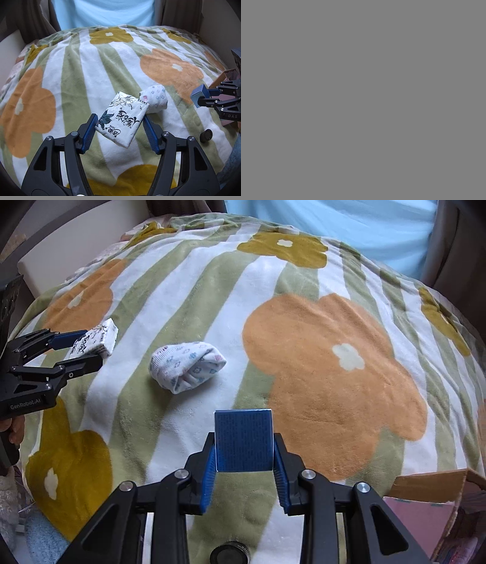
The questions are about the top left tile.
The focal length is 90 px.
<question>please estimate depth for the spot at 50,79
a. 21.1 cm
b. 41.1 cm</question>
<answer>a</answer>
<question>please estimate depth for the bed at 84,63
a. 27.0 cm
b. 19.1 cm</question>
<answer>a</answer>
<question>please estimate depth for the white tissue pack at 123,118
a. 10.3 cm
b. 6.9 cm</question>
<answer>a</answer>
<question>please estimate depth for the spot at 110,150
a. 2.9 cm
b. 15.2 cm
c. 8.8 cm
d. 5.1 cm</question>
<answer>b</answer>
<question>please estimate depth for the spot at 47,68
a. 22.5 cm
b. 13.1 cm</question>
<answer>a</answer>
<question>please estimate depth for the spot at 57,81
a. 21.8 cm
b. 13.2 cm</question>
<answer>a</answer>
